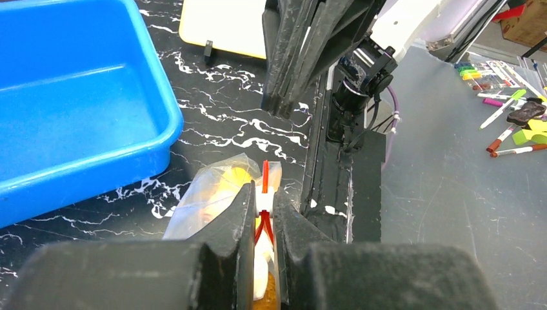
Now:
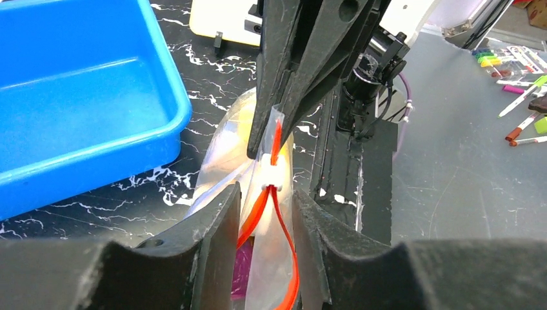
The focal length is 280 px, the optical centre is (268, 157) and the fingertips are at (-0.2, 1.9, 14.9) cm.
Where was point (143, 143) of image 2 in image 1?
[133, 156]
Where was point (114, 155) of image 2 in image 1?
[102, 169]
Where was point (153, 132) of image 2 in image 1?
[143, 145]
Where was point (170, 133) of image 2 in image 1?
[161, 145]
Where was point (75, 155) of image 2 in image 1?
[60, 168]
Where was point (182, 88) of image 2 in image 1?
[172, 97]
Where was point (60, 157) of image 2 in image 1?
[44, 171]
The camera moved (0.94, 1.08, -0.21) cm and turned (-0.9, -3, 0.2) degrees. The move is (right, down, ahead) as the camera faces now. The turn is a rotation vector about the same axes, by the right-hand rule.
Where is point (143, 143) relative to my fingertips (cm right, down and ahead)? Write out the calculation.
In image 1: (133, 156)
Lens distortion: small
Without the rotation = (133, 156) rotated by (0.9, 3, -0.2) degrees = (151, 152)
Parallax in y = 152 - 143 = 9 px, too small to triangulate
Estimated depth ≈ 32.6 cm
Right of the camera = (x - centre x) × depth / focal length = (143 - 268) × 32.6 / 280 = -14.6 cm
Down from the camera = (y - centre y) × depth / focal length = (143 - 157) × 32.6 / 280 = -1.6 cm
From the fingertips = (right, down, depth) - fingertips = (-14.6, -1.6, 32.6) - (-0.2, 1.9, 14.9) = (-14.4, -3.5, 17.7) cm
Between the fingers? no
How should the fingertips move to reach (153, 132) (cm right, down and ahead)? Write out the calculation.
In image 1: (143, 145)
Lens distortion: small
Without the rotation = (143, 145) rotated by (0.9, 3, -0.2) degrees = (160, 141)
Parallax in y = 141 - 132 = 9 px, too small to triangulate
Estimated depth ≈ 32.4 cm
Right of the camera = (x - centre x) × depth / focal length = (153 - 268) × 32.4 / 280 = -13.3 cm
Down from the camera = (y - centre y) × depth / focal length = (132 - 157) × 32.4 / 280 = -2.9 cm
From the fingertips = (right, down, depth) - fingertips = (-13.3, -2.9, 32.4) - (-0.2, 1.9, 14.9) = (-13.1, -4.8, 17.5) cm
Between the fingers? no
